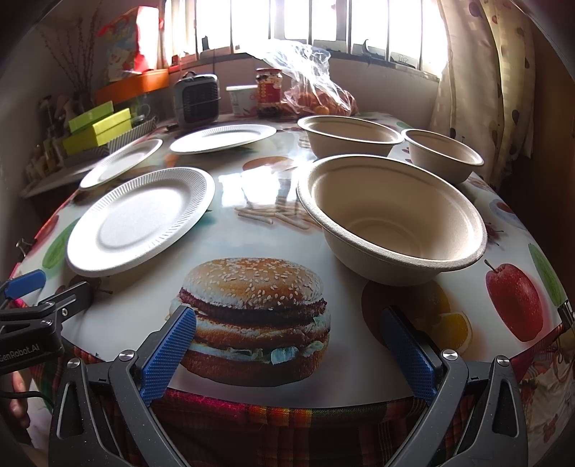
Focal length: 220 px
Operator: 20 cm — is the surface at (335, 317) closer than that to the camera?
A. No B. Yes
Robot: B
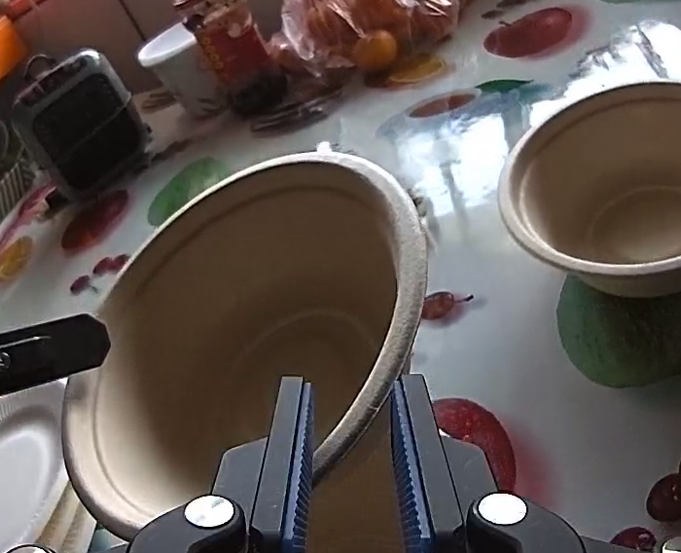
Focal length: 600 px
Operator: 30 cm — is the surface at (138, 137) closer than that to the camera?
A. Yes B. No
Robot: B
